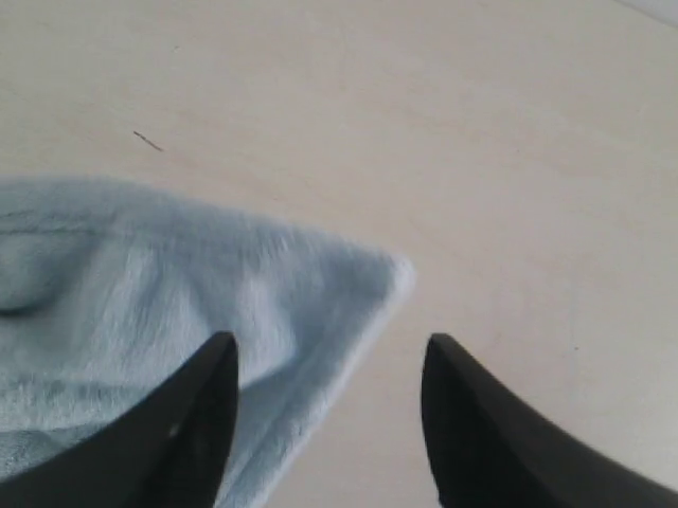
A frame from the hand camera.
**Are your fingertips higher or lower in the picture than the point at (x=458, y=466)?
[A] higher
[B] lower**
A

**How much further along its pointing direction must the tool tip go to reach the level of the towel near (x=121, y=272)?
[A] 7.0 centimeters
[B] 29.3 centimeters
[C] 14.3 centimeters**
C

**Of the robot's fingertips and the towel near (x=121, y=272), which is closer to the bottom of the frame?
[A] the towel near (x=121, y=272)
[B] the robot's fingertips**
B

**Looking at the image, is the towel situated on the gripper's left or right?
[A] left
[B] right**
A

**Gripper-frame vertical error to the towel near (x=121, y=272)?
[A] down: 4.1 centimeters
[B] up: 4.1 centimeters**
A

